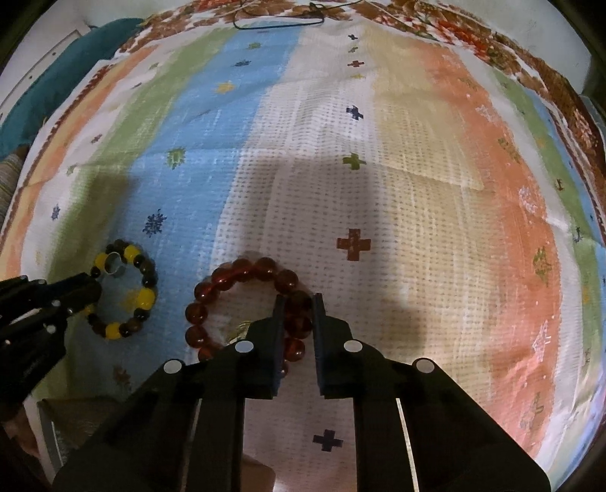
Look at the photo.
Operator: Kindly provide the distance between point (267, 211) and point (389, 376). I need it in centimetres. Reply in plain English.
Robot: The 3D distance between point (267, 211) and point (389, 376) comes to 11.1 centimetres.
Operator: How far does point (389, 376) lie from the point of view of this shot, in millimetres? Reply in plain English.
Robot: The range from the camera to point (389, 376) is 62 millimetres.
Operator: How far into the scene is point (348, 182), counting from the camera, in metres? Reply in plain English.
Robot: Relative to the camera, point (348, 182) sits at a depth of 0.144 metres.
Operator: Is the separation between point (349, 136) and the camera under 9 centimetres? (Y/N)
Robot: N
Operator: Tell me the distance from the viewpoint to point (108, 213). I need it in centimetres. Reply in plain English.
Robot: In camera coordinates, point (108, 213) has a depth of 15.0 centimetres.
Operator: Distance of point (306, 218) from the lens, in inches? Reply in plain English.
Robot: Relative to the camera, point (306, 218) sits at a depth of 5.4 inches.
